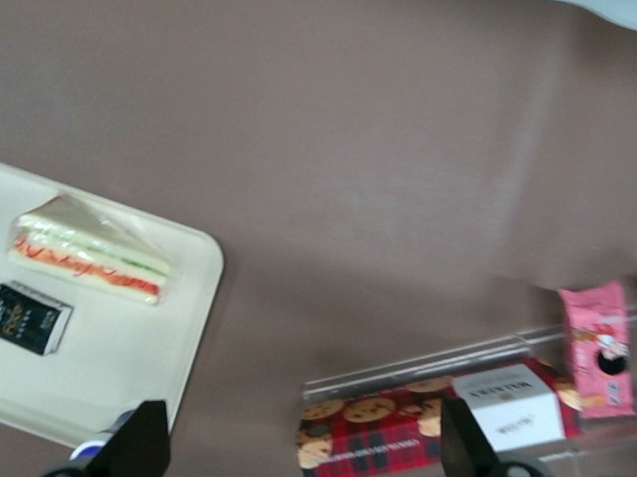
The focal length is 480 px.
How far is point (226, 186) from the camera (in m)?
0.503
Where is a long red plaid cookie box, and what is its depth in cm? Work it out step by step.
Location: (380, 432)
Opposite edges: (297, 448), (573, 392)
Size in the image = √((573 - 297)² + (448 - 392)²) = 282 px
Real size ≈ 23.1 cm
Depth = focal length · real size / size in the image = 480 · 23.1 / 282 = 39.3 cm
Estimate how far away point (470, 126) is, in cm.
49.1
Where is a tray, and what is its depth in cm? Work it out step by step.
Location: (127, 352)
Opposite edges: (9, 424), (87, 193)
Size in the image = √((87 - 9)² + (424 - 193)²) = 244 px
Real size ≈ 26.9 cm
Depth = focal length · real size / size in the image = 480 · 26.9 / 244 = 52.9 cm
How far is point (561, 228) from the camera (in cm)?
49.0
